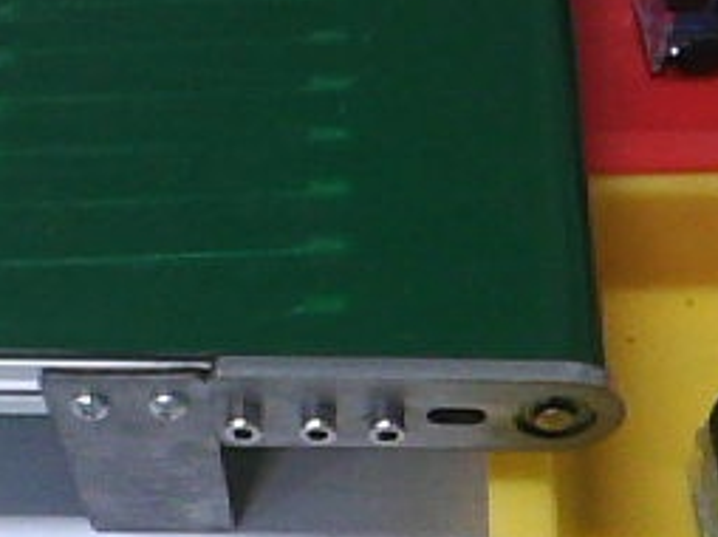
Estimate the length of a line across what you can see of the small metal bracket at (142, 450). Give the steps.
True size ≈ 3.2 cm
Opposite edges: (66, 450), (219, 450)
Apparent size = 219 - 66 = 153 px
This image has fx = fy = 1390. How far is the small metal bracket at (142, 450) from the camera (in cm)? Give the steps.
Depth = focal length * true size / apparent size = 1390 * 3.2 / 153 = 29.1 cm
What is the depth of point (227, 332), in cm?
27.4
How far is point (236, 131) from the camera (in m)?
0.301
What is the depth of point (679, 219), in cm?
34.8
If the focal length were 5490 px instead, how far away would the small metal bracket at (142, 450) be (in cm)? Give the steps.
Depth = focal length * true size / apparent size = 5490 * 3.2 / 153 = 114.8 cm
